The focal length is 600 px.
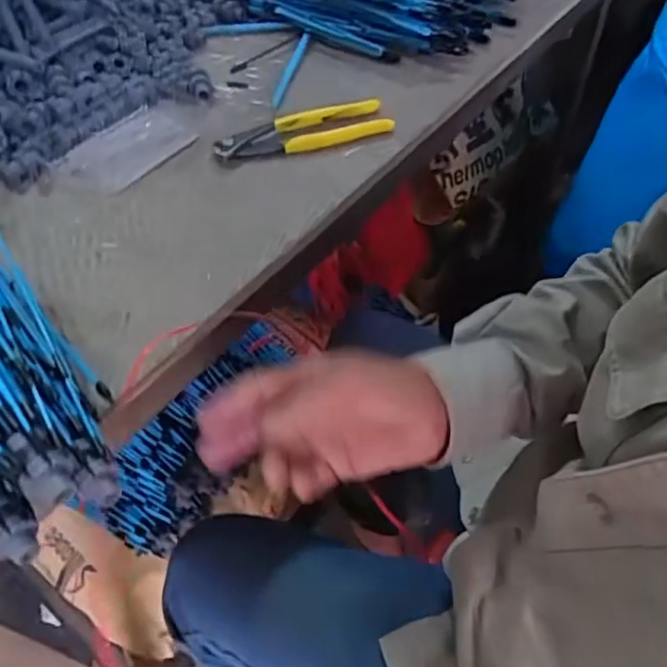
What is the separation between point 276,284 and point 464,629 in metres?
0.288

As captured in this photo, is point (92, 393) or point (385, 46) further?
point (385, 46)

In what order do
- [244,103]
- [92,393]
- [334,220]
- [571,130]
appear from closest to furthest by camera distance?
[92,393]
[334,220]
[244,103]
[571,130]

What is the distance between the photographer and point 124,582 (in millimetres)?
886

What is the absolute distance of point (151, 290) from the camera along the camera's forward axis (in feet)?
1.486

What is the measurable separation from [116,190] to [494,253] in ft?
3.200

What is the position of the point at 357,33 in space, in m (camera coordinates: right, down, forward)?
(0.026, -0.321, 0.637)

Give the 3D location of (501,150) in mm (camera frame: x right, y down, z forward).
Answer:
(260, -283, 923)

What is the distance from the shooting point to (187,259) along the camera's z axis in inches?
18.72

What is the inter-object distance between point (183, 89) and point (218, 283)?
24.3 centimetres

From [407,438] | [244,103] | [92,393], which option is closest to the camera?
[407,438]

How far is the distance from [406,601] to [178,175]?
1.360 ft

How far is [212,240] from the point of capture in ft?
1.588

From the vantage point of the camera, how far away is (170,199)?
0.508m

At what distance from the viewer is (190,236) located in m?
0.489

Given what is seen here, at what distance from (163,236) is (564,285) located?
0.311 meters

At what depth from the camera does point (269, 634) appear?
48.1 cm

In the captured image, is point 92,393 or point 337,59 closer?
point 92,393

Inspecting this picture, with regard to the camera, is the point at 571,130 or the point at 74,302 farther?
the point at 571,130

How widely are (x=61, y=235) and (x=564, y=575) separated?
1.447 ft

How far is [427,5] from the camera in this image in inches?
24.16

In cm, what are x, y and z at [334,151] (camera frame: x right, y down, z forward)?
(0.1, -16.8, 55.1)

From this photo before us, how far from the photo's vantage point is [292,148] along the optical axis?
54.2 cm
